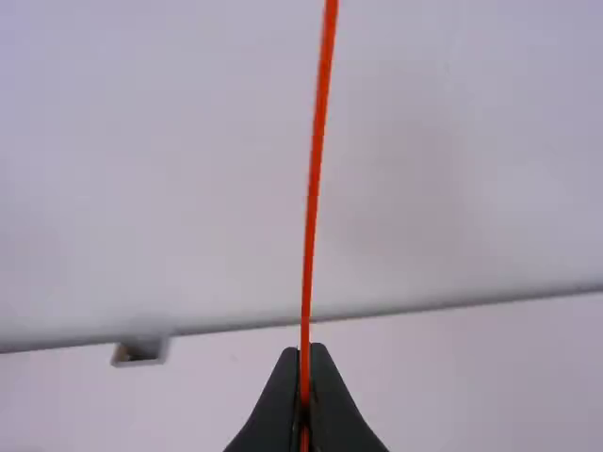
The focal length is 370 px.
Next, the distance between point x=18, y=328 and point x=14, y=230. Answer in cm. Looks like 18.3 centimetres.
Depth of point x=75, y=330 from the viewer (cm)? I'd estimate 45.7 centimetres.
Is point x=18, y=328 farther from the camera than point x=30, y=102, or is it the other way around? Farther: point x=18, y=328
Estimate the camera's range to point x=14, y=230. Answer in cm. 34.0 centimetres, roughly.
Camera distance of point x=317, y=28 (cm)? The depth is 22.5 centimetres.
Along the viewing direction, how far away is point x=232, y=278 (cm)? Maybe 38.9 centimetres.
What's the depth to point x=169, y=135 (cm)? It's roughly 27.5 centimetres from the lens.
